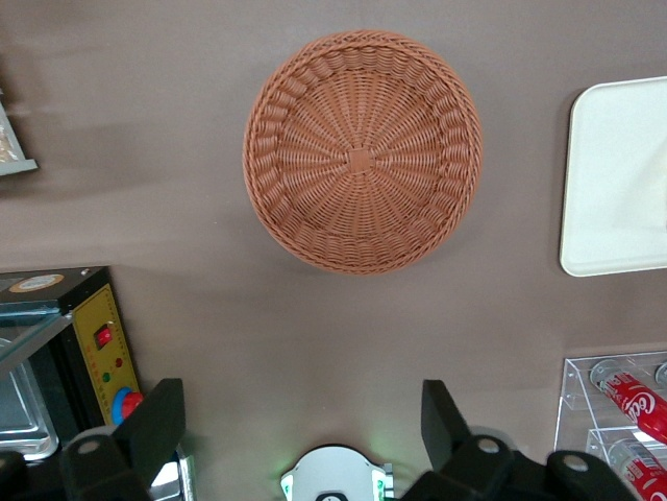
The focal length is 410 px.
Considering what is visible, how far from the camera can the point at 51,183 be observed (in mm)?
557

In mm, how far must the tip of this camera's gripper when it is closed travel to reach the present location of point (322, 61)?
413

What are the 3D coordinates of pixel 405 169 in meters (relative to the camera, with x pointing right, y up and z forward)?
(0.093, 0.115, 0.540)

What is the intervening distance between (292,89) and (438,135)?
0.194 meters

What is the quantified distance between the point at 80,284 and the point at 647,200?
786mm

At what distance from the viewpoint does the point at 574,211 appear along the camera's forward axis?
572 mm

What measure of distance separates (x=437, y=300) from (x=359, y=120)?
0.289m

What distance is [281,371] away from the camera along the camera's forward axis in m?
0.660

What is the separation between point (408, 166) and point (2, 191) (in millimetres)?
561

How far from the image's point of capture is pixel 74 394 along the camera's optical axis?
20.37 inches

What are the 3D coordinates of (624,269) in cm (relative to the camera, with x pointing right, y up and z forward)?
(43.0, -2.1, 59.9)

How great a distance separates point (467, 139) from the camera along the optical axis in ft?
1.610

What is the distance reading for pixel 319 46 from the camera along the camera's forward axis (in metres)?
0.451

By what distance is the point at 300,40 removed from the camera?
500mm

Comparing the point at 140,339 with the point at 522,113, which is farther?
the point at 140,339

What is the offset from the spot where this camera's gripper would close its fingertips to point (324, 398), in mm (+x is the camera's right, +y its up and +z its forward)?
(-8, -186, 514)

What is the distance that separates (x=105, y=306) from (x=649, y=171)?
78.5 cm

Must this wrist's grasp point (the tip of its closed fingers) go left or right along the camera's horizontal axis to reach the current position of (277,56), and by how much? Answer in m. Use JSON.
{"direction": "left", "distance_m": 0.061}

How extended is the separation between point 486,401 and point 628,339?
0.245 m

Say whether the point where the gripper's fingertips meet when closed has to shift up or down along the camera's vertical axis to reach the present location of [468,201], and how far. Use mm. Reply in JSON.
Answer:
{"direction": "up", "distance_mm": 120}

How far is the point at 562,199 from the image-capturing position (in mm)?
568

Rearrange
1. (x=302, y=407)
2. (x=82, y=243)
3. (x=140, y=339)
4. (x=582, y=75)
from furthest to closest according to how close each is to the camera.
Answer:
(x=302, y=407) > (x=140, y=339) > (x=82, y=243) > (x=582, y=75)

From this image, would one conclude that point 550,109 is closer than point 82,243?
Yes

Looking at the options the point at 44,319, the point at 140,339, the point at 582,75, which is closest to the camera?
the point at 44,319

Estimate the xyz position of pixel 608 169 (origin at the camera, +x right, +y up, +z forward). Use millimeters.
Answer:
(374, 119, 553)

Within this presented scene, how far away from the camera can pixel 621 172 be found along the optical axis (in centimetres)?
55.4
